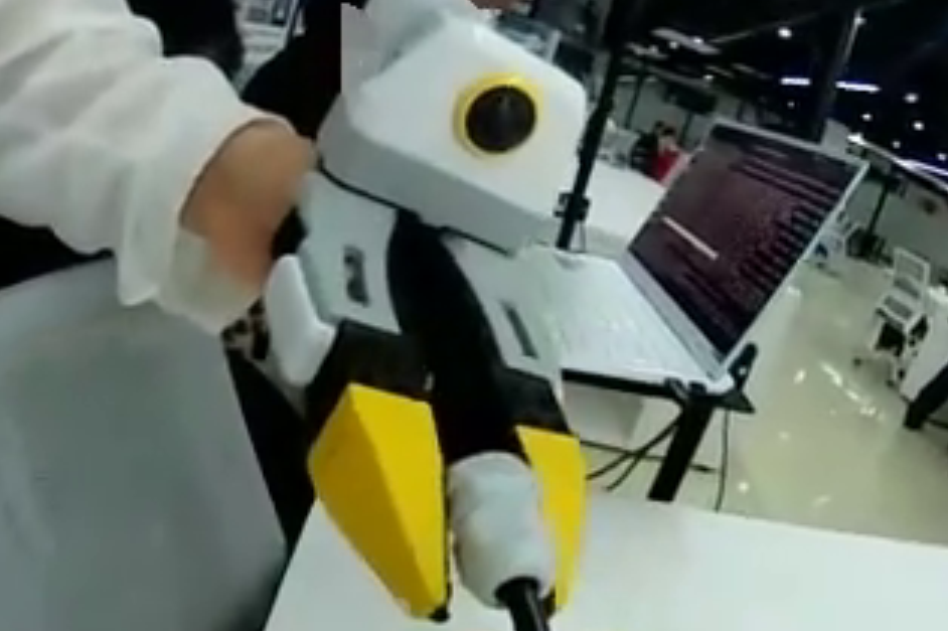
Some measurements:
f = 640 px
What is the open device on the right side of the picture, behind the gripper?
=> A laptop
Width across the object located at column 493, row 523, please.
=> 0.8 in
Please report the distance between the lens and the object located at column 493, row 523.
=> 4.7 in
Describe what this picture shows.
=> A white gripper with yellow and black jaws is over a white table, with a person's arm in a white sleeve beside it and an open laptop on a stand in a large indoor room behind.
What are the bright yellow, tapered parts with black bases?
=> They are the jaws of the gripper.
